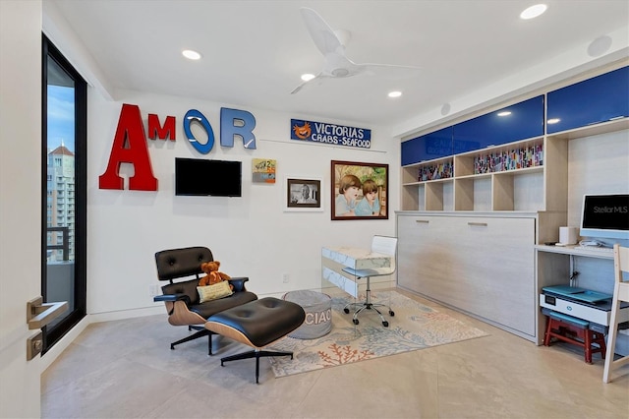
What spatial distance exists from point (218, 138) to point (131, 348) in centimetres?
252

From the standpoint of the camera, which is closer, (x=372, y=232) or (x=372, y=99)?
(x=372, y=99)

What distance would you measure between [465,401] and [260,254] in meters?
2.78

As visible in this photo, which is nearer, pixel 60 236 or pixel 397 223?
pixel 60 236

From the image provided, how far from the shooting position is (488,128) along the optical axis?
346 cm

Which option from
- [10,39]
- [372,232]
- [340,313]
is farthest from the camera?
[372,232]

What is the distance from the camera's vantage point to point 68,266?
9.92ft

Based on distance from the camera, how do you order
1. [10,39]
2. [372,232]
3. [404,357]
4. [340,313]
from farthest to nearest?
1. [372,232]
2. [340,313]
3. [404,357]
4. [10,39]

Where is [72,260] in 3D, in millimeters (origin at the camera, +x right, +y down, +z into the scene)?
(-2557, 534, 3092)

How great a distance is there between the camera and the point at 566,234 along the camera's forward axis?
274 cm

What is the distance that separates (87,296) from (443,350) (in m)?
3.78

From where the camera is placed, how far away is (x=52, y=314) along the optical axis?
2.66 ft

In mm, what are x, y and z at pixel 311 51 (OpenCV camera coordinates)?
(-31, -1401, 2602)

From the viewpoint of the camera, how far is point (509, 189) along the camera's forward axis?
3514mm

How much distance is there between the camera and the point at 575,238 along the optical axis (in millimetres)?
2785

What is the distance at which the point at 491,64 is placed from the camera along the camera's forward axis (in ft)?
9.16

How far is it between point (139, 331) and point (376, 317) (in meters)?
2.60

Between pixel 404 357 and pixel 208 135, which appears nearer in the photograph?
pixel 404 357

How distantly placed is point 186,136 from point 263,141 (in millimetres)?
985

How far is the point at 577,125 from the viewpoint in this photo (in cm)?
263

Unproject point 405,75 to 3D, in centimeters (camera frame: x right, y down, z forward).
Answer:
(74, -109, 238)

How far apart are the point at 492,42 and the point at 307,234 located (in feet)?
9.88

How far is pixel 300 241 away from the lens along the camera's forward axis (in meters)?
4.25
